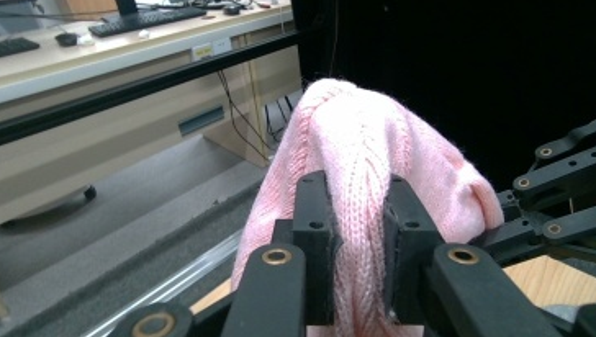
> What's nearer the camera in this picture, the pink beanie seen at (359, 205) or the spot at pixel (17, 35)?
The nearer one is the pink beanie seen at (359, 205).
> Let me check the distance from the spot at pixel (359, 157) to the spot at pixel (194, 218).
About 1548 mm, straight-line.
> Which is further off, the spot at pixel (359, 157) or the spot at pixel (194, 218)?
The spot at pixel (194, 218) is farther.
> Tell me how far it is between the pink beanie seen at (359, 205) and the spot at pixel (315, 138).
Approximately 39 mm.
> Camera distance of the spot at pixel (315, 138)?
Roughly 122 mm from the viewpoint.
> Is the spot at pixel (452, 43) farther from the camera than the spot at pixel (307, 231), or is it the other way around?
The spot at pixel (452, 43) is further away.
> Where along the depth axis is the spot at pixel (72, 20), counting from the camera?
Depth: 1554 mm.
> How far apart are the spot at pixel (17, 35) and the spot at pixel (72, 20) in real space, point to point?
Roughly 243 mm.
